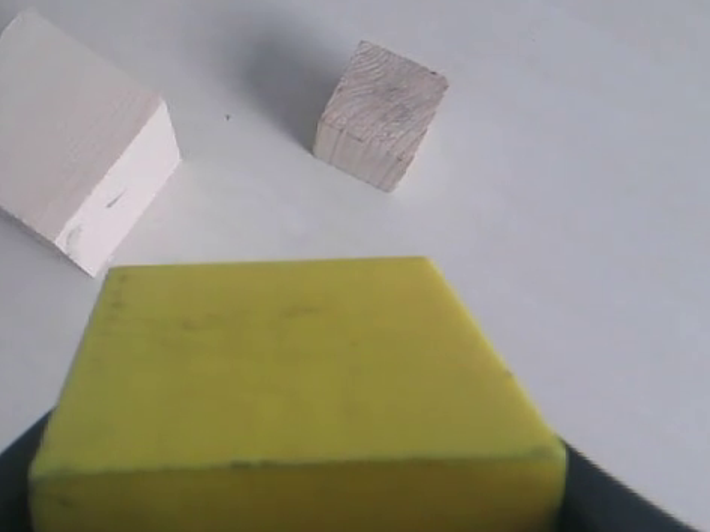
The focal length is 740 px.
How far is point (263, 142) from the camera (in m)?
0.413
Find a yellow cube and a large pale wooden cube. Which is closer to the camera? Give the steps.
Yellow cube: at (295, 451), depth ≈ 7.9 cm
Large pale wooden cube: at (44, 128), depth ≈ 32.4 cm
Comparison: 7.9 < 32.4
Answer: yellow cube
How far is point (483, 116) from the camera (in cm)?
42.0
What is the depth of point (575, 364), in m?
0.389
